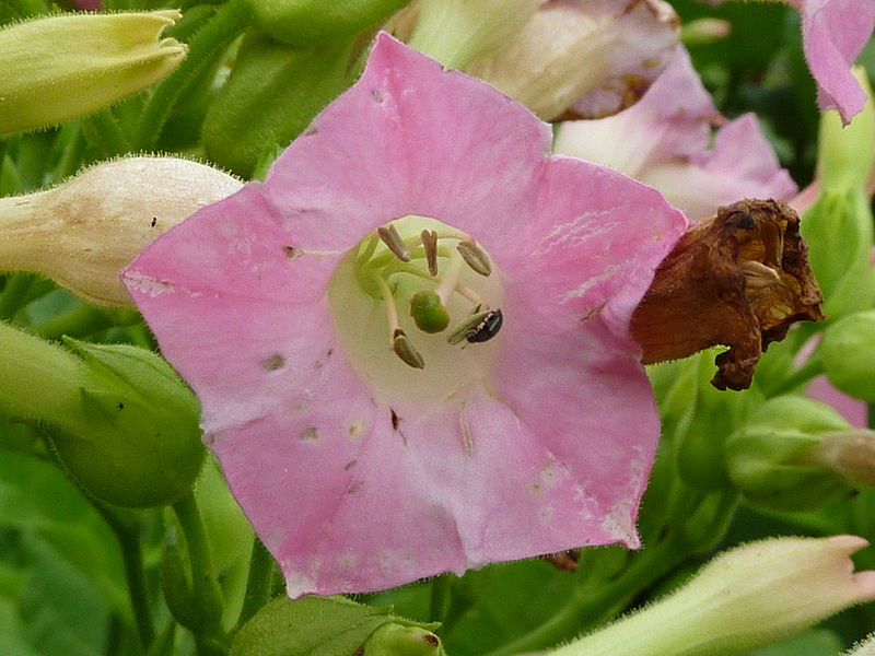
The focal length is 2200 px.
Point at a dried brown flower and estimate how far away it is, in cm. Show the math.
Position in the image: (730, 291)
Edges: (644, 363), (797, 227)
Apparent size = √((797 − 644)² + (363 − 227)²) = 205 px
True size ≈ 1.3 cm
Depth = focal length × true size / apparent size = 2200 × 1.3 / 205 = 14.0 cm
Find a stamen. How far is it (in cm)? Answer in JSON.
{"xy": [397, 331], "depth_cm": 15.2}
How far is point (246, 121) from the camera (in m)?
0.167
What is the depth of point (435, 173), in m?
0.140
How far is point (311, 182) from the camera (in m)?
0.136
